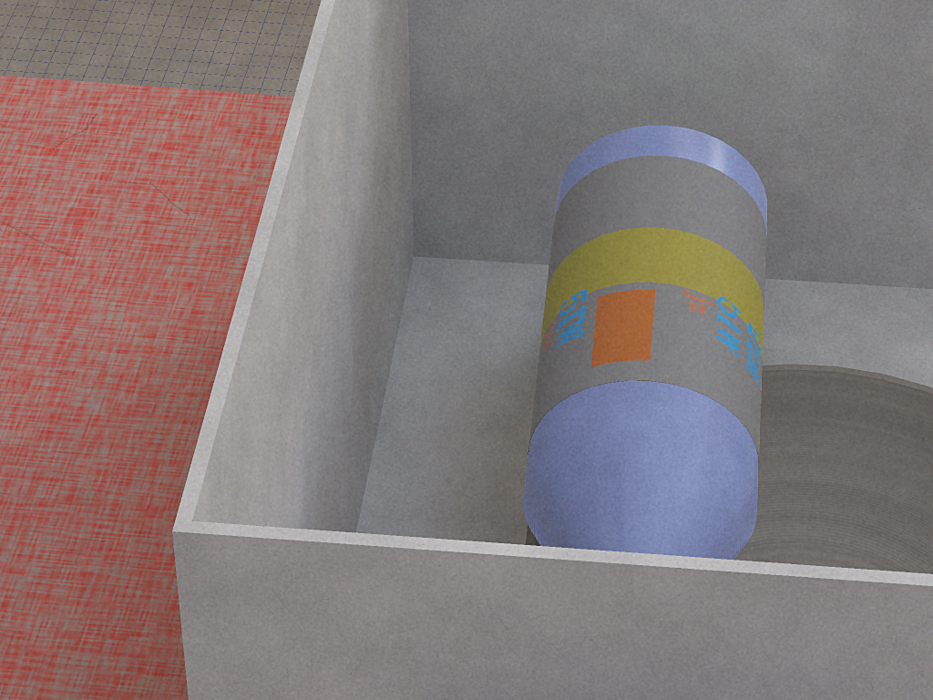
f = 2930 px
Estimate how far from the lens the bottle at (x=651, y=350) is. Give it in centimetres. 86.8
Distance from camera: which is greater, the point at (x=300, y=492) or the point at (x=112, y=440)? point at (x=112, y=440)
Compute the depth of the point at (x=567, y=526) in camera coordinates. Give it in centimetres. 84.9
How far away does the point at (x=566, y=17) sit from the point where this was shot? Give it in centimetres. 107.0
Tell me the distance from the viewpoint to the point at (x=713, y=650). Give it in centimetres. 71.0
